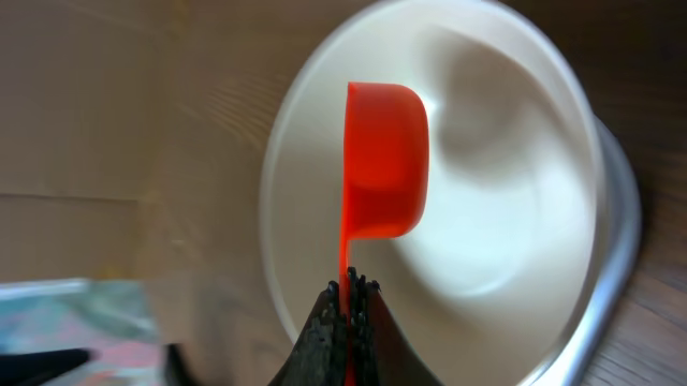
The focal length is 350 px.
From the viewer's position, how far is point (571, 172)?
13.2cm

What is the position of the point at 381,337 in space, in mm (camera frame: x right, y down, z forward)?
(8, 28, 66)

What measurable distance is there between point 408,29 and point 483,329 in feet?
0.448

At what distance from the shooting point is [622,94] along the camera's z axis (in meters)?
0.165

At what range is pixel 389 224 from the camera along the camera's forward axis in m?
0.103

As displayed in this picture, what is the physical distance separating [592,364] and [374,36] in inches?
7.32

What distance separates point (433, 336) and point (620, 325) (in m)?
0.085

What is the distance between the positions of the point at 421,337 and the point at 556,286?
0.069m

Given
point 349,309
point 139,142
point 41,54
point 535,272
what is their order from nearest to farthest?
point 349,309, point 535,272, point 41,54, point 139,142

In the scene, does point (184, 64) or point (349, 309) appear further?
point (184, 64)

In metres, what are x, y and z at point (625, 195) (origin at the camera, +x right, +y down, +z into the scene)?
(0.121, 0.002, 0.147)

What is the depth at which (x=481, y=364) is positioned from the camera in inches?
5.30

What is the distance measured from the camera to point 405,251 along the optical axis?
202 millimetres

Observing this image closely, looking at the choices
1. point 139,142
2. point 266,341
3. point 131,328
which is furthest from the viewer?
point 131,328

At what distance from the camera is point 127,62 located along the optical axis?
72.7cm

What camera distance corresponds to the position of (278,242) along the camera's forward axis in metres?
0.205

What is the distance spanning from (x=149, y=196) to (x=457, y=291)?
2.749ft

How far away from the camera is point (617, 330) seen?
0.160m

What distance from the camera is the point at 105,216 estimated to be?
2.630 ft

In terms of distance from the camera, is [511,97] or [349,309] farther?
[511,97]

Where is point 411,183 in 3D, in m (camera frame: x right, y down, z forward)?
(0.021, -0.002, 0.103)

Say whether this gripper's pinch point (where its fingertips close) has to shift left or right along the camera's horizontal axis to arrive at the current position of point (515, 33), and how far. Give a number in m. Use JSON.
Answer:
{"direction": "right", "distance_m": 0.052}

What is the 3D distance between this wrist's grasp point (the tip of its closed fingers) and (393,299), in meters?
0.111

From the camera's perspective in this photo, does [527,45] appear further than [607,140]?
No

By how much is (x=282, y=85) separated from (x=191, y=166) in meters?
0.307

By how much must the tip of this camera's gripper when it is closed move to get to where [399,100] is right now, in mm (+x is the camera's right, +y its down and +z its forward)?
(19, -64, 16)

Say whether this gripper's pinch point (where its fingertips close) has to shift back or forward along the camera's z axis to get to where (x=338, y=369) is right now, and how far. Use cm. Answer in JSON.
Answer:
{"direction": "back", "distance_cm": 3.2}
